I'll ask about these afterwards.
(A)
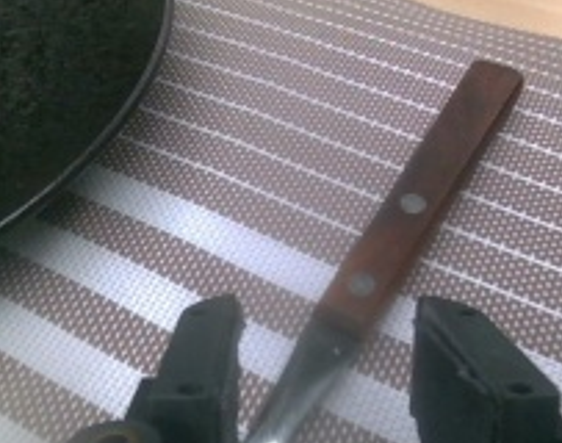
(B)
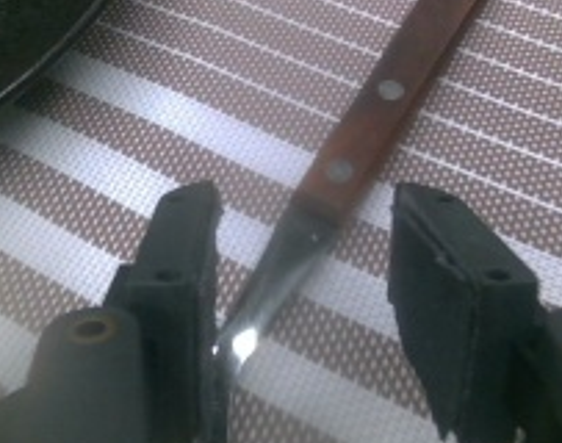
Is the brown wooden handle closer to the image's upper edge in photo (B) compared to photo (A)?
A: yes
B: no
A: yes

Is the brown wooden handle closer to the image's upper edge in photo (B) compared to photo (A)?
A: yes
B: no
A: yes

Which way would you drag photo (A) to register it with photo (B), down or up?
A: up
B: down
A: up

